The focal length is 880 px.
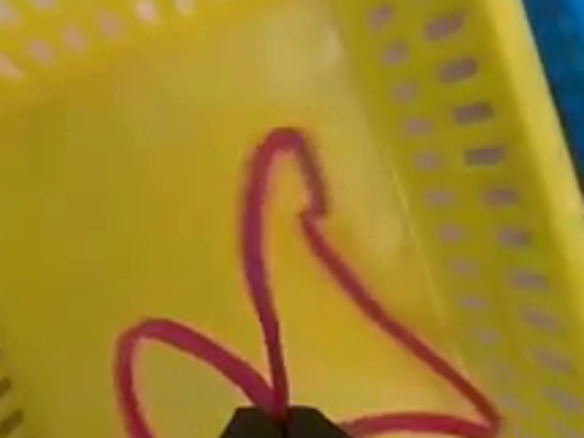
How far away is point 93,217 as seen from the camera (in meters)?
0.18

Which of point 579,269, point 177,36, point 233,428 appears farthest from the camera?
point 177,36

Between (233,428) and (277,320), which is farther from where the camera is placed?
(277,320)

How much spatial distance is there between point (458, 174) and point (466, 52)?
2.8 centimetres

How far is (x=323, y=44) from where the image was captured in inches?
7.04

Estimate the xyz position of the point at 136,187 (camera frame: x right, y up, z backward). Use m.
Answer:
(-0.032, 0.006, -0.178)

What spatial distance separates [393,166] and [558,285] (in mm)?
54

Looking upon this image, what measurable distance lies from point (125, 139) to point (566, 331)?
91 millimetres

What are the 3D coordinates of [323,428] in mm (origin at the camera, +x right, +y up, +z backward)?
(3, -23, -97)

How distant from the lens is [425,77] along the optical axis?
157 mm

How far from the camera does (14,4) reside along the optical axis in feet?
0.45

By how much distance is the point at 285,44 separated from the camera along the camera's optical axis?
0.18m

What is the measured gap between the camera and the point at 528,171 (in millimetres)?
132

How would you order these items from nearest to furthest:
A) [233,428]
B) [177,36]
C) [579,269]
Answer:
[233,428] < [579,269] < [177,36]

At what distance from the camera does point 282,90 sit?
17.9cm

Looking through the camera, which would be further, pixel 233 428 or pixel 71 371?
pixel 71 371

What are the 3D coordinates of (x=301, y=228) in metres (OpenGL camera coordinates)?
(0.001, -0.002, -0.181)

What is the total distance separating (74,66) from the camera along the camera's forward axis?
0.559 ft

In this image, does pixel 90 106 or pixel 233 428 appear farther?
pixel 90 106

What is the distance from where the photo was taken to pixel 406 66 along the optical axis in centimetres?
16.4

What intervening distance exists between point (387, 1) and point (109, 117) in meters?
0.06

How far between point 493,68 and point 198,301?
0.259ft

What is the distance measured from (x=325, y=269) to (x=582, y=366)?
6.0cm
